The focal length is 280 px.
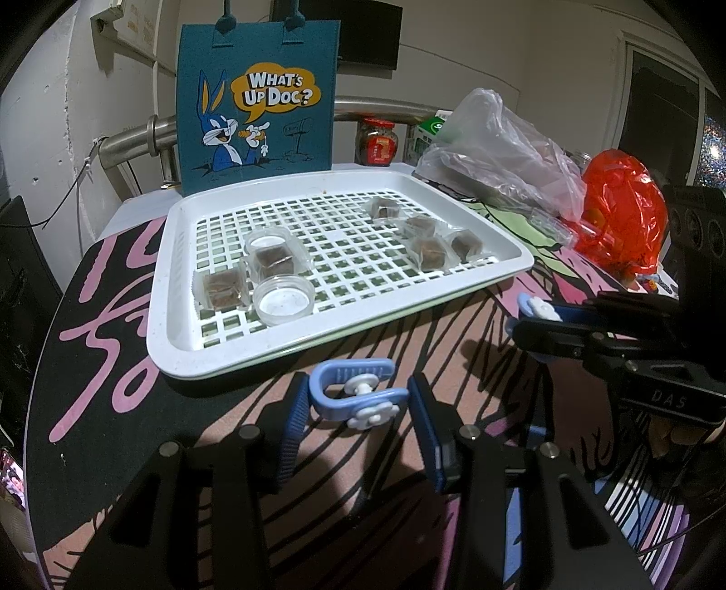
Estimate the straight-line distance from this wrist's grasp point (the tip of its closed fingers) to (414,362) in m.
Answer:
0.06

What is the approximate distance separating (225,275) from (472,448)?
17.6 cm

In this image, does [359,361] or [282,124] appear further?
[282,124]

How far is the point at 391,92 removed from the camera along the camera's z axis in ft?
4.80

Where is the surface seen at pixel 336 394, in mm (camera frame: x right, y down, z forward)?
(-13, 47, 143)

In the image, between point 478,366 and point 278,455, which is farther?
point 478,366

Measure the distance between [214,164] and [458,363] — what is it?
44.4 centimetres

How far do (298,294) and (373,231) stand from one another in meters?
0.12

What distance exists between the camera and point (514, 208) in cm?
40.6

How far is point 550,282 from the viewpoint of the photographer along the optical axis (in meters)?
0.26

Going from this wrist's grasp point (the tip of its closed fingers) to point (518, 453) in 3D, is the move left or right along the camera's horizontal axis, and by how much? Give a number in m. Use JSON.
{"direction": "right", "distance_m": 0.051}

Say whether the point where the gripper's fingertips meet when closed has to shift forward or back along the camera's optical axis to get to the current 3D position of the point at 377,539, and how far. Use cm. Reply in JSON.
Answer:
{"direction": "back", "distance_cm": 3.5}

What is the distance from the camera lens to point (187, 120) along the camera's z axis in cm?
29.1

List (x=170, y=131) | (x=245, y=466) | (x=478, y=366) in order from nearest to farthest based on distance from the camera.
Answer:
(x=245, y=466)
(x=478, y=366)
(x=170, y=131)

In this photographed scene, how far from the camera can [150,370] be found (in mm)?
146

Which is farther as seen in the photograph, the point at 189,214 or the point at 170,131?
the point at 170,131

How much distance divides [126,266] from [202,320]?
16.2 cm

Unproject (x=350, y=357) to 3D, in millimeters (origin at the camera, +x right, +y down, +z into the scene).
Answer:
(-6, 32, 175)

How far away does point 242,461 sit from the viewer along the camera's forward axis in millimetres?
63

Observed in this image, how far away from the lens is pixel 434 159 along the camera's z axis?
1.448 feet

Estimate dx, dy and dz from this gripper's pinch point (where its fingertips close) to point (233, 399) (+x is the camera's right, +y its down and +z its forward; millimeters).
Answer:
(-72, 19, 13)

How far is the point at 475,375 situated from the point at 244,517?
0.16m

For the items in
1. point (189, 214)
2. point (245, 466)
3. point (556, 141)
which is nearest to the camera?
point (245, 466)

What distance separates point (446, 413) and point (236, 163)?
46.2 centimetres

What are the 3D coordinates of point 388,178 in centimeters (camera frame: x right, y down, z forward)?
(4.3, -19.0, 38.0)

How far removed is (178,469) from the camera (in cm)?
5.5

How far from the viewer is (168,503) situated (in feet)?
0.14
